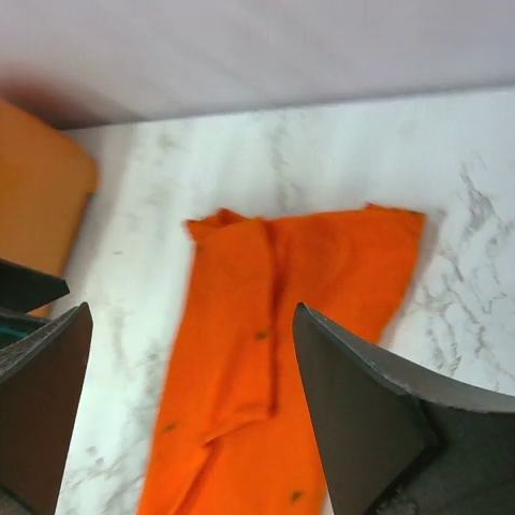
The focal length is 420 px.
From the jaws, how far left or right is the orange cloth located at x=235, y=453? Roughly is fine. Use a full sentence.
With respect to the gripper tips, the lateral displacement of the orange cloth located at x=235, y=453 is 33 millimeters to the right.
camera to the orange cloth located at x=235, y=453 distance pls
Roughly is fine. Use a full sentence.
The distance from the camera to the orange cloth located at x=235, y=453 comes out to 331 millimeters.
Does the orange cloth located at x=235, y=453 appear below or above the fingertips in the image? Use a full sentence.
The orange cloth located at x=235, y=453 appears below the fingertips in the image.
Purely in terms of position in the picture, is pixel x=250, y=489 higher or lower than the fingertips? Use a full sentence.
Pixel x=250, y=489 is lower in the picture.
